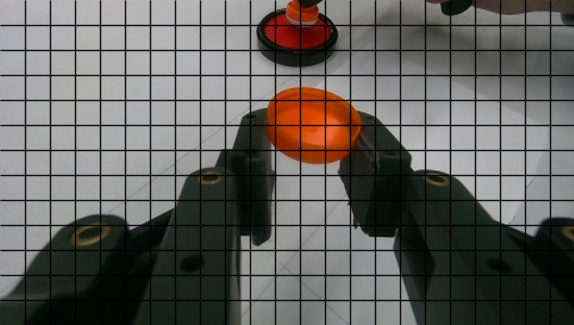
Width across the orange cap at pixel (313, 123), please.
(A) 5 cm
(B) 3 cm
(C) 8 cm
(B) 3 cm
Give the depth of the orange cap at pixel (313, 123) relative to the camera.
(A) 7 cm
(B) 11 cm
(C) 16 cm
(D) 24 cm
(B) 11 cm
